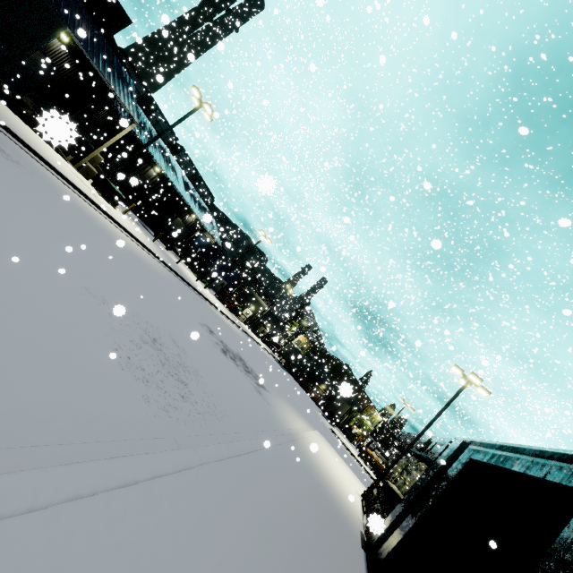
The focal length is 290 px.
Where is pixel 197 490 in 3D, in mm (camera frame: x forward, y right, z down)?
(4340, -1349, 3085)

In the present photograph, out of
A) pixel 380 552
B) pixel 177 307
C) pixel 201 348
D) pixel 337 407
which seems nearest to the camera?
pixel 380 552

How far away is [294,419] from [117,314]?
1761 cm

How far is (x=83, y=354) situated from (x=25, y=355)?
45.9 inches

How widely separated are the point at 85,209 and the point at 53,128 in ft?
49.4

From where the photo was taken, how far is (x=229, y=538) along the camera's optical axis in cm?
412

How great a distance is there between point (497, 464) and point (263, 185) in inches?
362

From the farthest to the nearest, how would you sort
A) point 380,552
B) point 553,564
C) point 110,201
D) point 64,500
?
point 110,201, point 380,552, point 553,564, point 64,500

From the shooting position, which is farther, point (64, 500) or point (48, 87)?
point (48, 87)

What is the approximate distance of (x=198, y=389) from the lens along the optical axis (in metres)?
8.38

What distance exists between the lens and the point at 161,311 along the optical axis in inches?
455

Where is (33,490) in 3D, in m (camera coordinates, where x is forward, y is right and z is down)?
(2.41, -2.13, 1.72)

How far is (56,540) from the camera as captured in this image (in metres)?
2.32

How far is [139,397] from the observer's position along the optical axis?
215 inches

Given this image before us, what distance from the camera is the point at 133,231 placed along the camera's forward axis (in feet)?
66.3

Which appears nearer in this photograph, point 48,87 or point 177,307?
point 177,307

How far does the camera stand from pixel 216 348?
1502cm

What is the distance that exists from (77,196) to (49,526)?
16.4 metres

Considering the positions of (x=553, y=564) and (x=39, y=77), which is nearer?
(x=553, y=564)

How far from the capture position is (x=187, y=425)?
622 centimetres

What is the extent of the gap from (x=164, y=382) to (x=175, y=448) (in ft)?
6.89

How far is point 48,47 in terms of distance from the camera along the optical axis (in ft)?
67.3

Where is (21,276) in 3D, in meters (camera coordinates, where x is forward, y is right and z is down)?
(5.22, -4.82, -0.19)
